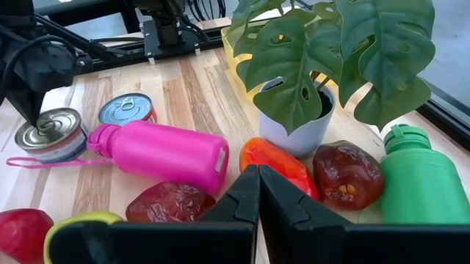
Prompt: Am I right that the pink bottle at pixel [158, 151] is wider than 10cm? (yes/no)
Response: no

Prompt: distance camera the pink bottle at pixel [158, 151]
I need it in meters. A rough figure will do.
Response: 0.28m

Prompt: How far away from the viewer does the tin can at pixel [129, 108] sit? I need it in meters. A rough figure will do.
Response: 0.39m

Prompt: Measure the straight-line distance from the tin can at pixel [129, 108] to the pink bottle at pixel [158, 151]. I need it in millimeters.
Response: 151mm

